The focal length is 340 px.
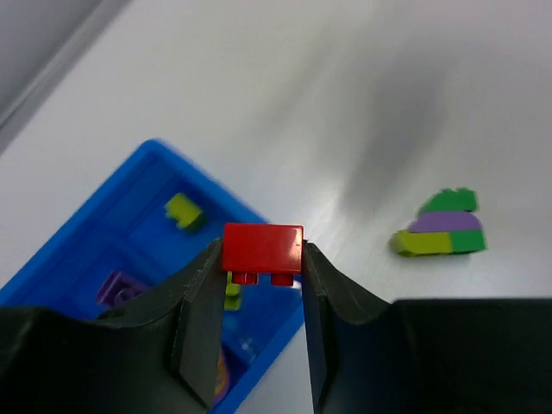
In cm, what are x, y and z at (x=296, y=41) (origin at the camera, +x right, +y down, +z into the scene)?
(2.1, -20.2, 41.1)

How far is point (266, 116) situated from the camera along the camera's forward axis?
0.385 m

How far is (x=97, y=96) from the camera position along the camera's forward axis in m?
0.403

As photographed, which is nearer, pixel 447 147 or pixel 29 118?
pixel 447 147

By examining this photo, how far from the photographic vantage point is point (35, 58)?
1.419 ft

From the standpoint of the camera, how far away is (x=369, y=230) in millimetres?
346

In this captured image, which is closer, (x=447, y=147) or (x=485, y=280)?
(x=485, y=280)

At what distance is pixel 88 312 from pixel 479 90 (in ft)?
1.576

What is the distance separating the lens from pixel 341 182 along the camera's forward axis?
36.0 centimetres

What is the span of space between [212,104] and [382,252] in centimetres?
25.1

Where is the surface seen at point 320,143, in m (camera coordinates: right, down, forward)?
(0.045, -0.070, 0.374)

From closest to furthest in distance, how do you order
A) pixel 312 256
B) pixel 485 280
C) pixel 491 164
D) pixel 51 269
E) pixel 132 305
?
pixel 132 305
pixel 312 256
pixel 51 269
pixel 485 280
pixel 491 164

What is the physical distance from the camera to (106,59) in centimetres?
41.7

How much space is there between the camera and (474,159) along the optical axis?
361 millimetres

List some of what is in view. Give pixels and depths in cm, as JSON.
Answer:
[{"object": "red lego", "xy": [263, 248], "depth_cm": 12.9}, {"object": "blue tray", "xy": [82, 246], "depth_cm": 29.5}]

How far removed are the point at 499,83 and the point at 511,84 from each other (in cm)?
1.3

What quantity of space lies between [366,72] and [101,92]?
31.8 centimetres

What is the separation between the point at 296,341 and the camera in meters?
0.321
